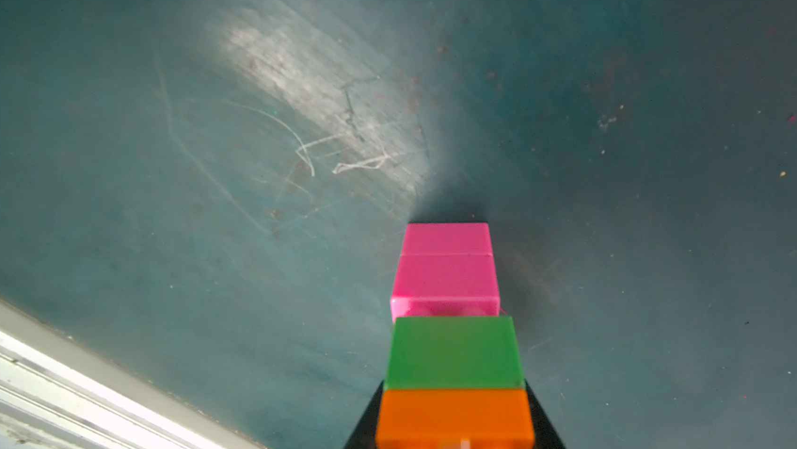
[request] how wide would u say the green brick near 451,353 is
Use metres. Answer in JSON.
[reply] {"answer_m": 0.017}
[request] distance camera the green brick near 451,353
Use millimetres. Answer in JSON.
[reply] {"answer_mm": 80}
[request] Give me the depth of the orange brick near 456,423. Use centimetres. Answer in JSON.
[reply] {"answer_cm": 6.8}
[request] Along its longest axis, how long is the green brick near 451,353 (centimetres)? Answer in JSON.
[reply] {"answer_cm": 3.3}
